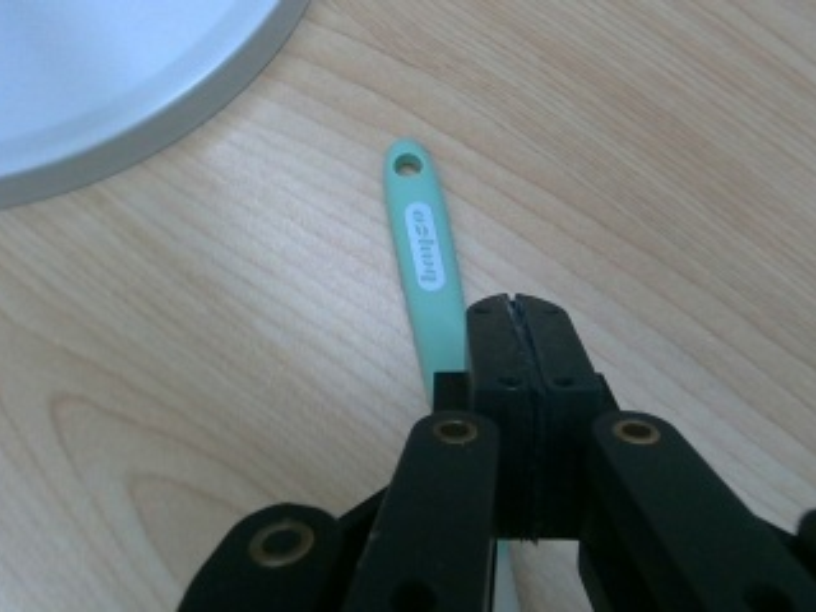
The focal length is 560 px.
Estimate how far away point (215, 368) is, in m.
0.138
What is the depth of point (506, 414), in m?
0.078
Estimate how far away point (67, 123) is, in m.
0.143
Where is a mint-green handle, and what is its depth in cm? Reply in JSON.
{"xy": [424, 248], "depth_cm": 14.2}
